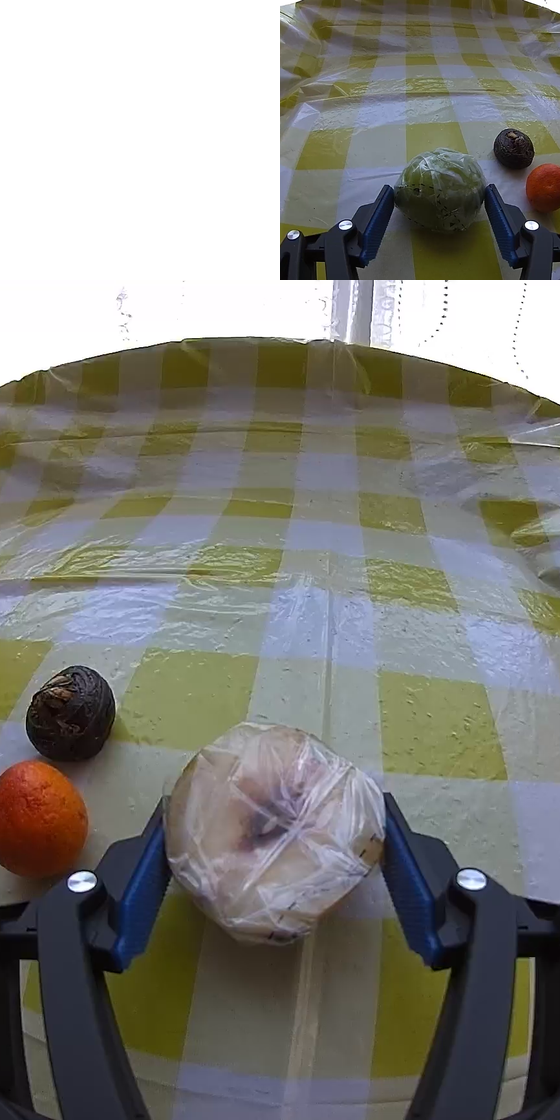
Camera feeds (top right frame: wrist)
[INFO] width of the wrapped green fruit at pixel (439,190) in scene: 5 centimeters.
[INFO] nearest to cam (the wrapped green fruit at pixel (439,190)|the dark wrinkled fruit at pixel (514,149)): The wrapped green fruit.
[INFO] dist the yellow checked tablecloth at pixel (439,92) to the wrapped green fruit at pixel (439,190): 17 centimeters.
